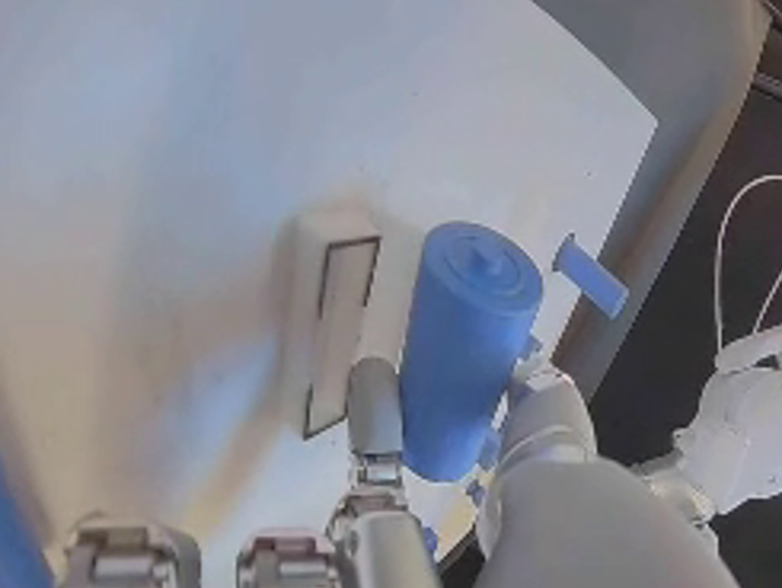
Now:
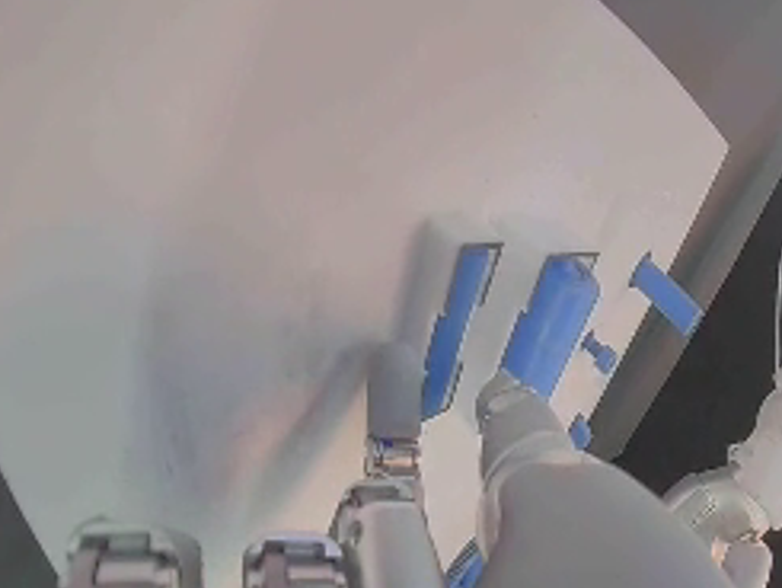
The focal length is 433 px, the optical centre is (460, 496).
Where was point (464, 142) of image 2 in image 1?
[335, 127]
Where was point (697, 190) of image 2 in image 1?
[624, 170]
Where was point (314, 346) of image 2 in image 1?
[183, 367]
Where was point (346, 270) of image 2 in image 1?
[208, 281]
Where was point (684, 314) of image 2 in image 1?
[612, 298]
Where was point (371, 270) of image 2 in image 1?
[238, 278]
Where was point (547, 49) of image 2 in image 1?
[430, 19]
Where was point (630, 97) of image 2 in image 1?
[537, 70]
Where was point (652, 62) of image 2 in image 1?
[562, 32]
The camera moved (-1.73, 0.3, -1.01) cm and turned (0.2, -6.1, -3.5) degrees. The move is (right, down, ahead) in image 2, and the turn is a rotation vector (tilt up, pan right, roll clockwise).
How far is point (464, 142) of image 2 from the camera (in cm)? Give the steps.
In image 1: (335, 127)
Lens distortion: too large to triangulate
Depth by eye ≈ 10.0 cm
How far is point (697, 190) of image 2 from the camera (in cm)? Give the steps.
In image 1: (624, 170)
Lens distortion: too large to triangulate
Depth by eye ≈ 24.2 cm
